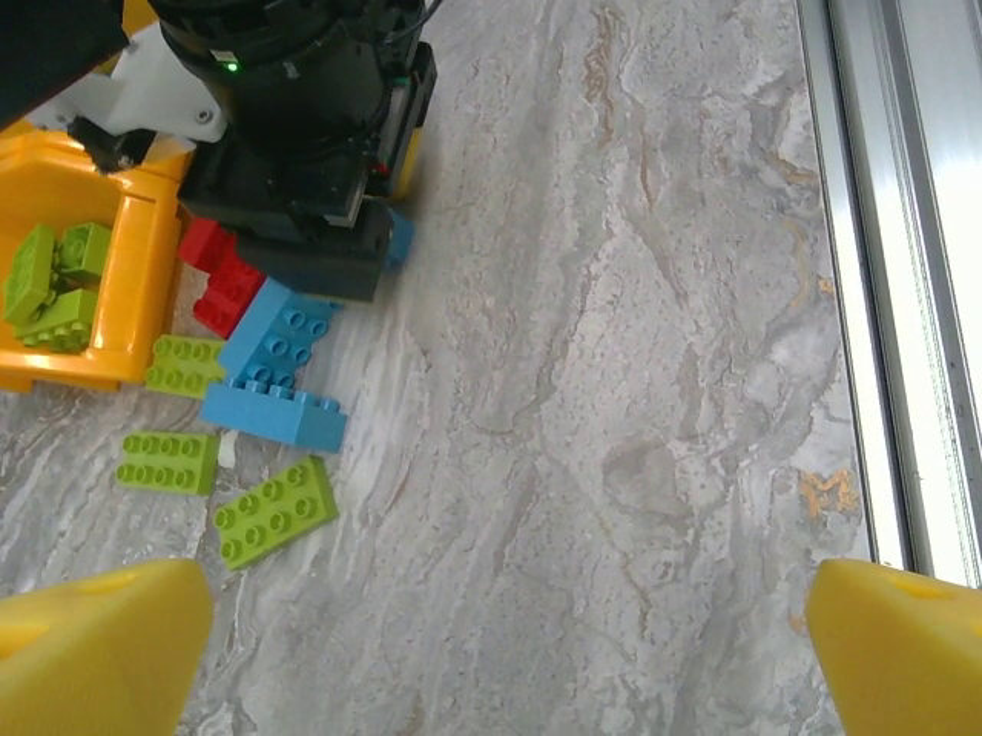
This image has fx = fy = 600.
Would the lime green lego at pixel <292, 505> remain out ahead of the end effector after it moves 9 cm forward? Yep.
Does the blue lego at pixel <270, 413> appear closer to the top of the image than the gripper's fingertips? Yep.
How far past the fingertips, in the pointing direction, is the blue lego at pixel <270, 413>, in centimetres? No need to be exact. 17 cm.
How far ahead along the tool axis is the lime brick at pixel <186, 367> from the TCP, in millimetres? 218 mm.
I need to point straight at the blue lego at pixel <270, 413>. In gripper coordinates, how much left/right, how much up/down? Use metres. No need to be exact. 0.11 m to the left and 0.06 m down.
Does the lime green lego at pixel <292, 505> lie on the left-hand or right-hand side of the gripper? Left.
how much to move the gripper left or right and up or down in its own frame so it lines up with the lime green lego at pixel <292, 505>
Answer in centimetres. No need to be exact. 10 cm to the left and 10 cm down.
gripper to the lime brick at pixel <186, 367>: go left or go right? Left.
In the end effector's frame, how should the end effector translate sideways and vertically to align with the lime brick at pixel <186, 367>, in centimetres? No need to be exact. 17 cm to the left and 7 cm down.
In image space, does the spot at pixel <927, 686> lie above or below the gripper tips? Below.
